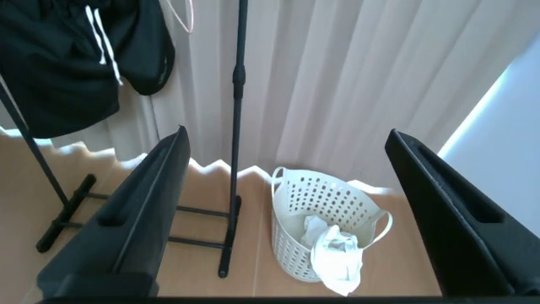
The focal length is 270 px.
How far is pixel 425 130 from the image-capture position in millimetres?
1315

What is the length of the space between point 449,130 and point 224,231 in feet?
3.925

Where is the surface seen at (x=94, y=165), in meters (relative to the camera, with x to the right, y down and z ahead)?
(-0.966, 0.074, 1.481)

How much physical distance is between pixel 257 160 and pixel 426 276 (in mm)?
998

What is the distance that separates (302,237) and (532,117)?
99.7 cm

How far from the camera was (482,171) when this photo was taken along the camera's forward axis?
1100mm

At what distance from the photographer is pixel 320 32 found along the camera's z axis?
100.8 centimetres

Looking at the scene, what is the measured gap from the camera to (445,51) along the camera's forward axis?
3.391ft

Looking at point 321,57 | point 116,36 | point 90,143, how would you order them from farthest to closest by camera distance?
point 90,143, point 321,57, point 116,36

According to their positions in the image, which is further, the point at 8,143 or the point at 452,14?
the point at 8,143

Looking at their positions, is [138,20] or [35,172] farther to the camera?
[35,172]

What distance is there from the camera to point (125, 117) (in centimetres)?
131.5

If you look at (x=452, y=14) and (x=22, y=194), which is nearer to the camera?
(x=452, y=14)

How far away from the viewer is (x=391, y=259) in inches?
51.15

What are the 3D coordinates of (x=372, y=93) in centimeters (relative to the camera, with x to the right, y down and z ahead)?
(45.1, -25.8, 117.4)

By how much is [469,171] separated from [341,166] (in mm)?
585

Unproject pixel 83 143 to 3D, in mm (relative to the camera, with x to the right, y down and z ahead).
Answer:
(-1094, -56, 1568)

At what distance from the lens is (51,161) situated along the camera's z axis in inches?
57.35

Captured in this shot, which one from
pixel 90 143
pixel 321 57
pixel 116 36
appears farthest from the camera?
pixel 90 143

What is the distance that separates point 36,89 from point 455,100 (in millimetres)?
1514

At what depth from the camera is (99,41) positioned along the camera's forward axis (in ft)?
2.279

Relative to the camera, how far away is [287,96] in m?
1.214

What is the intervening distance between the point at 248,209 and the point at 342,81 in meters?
0.779
